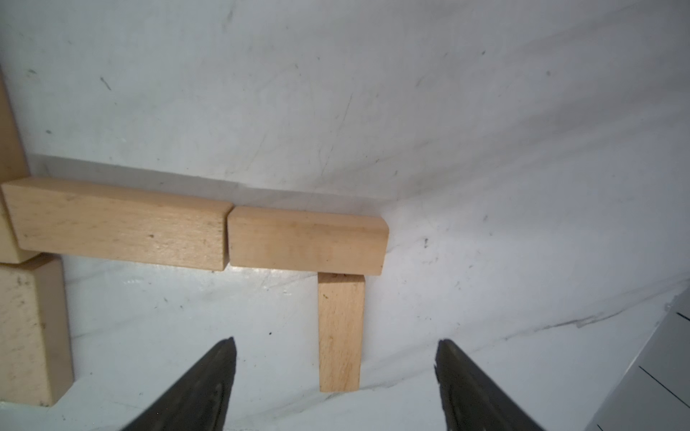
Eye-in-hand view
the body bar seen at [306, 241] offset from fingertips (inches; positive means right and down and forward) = [-0.6, -1.0, +1.4]
